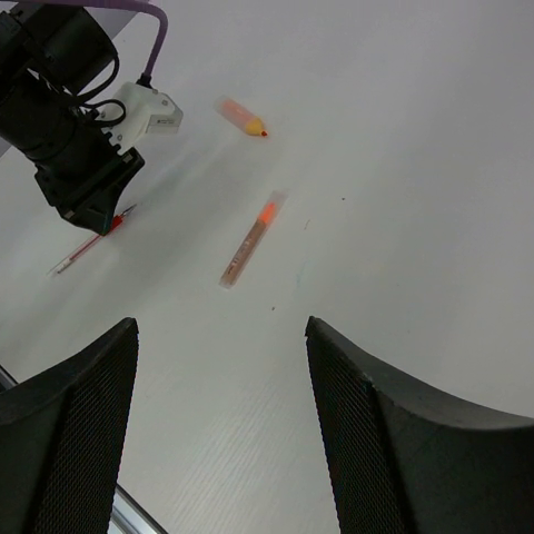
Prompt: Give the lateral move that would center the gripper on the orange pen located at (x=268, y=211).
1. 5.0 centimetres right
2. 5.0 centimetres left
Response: 1

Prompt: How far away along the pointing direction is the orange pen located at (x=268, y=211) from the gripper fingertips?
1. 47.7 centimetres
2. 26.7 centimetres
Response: 2

